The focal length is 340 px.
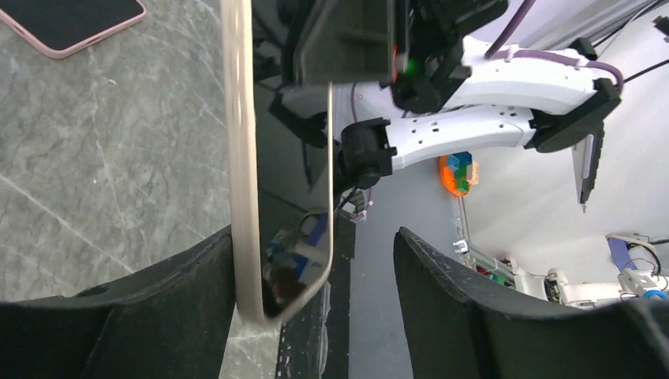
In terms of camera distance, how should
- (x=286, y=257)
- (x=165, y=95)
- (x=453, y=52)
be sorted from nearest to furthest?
(x=286, y=257)
(x=453, y=52)
(x=165, y=95)

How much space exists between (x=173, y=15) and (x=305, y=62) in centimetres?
46.4

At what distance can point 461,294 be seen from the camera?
77 mm

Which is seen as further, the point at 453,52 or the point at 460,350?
the point at 453,52

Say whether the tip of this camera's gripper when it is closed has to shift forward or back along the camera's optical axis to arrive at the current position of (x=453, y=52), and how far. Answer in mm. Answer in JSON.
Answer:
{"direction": "forward", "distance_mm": 150}

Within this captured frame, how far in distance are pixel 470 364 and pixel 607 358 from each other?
0.032m

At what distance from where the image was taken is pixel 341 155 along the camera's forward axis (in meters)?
0.529

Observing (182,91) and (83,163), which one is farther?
(182,91)

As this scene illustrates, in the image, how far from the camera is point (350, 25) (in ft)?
0.561

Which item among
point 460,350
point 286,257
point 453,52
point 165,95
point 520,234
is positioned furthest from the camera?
point 520,234

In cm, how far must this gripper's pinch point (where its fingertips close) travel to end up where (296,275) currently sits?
2.2

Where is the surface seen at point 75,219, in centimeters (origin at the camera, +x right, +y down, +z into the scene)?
(-24.7, 2.7, 32.2)

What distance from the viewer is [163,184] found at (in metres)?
0.394

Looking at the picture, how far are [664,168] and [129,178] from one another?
1.775m

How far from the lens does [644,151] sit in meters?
1.220

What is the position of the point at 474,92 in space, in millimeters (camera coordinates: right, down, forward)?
(147, -103, 353)

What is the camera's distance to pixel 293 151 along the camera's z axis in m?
0.146

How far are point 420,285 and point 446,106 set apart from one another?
0.296 m

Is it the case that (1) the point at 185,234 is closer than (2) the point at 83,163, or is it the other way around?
(2) the point at 83,163

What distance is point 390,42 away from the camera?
0.633ft

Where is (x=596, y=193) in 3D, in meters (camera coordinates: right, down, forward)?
(1.175, 0.006, 1.504)

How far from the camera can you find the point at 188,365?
9.0 cm

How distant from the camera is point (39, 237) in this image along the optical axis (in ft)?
0.982

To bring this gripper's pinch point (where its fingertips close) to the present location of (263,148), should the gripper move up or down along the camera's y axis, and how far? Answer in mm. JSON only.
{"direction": "up", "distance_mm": 34}

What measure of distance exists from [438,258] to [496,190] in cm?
159.0

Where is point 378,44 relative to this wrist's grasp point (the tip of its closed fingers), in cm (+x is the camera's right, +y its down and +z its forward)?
(3.1, -9.9, 4.0)

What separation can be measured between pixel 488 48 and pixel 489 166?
110.2 centimetres
